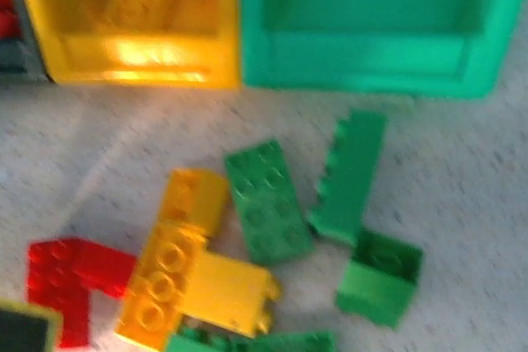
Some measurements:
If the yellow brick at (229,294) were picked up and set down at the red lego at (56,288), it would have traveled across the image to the left.
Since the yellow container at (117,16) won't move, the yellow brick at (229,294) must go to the left in the image to meet it.
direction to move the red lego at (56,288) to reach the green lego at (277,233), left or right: right
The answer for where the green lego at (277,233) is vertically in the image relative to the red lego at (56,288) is up.
